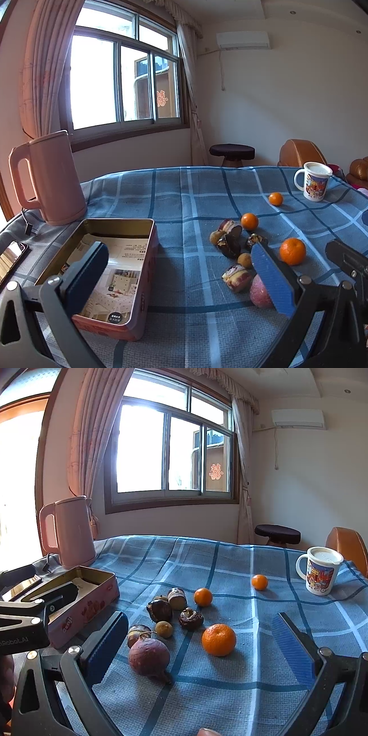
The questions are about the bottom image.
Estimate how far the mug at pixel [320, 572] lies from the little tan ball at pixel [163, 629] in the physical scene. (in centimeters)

About 34.3 centimeters.

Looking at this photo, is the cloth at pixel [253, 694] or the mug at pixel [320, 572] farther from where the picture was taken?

The mug.

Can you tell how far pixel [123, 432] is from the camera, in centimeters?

About 115.9 centimeters.

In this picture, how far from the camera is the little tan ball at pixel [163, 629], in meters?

About 0.236 meters.

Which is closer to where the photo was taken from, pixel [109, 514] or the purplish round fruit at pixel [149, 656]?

The purplish round fruit at pixel [149, 656].

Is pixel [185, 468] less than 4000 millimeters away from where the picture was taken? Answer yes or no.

Yes.

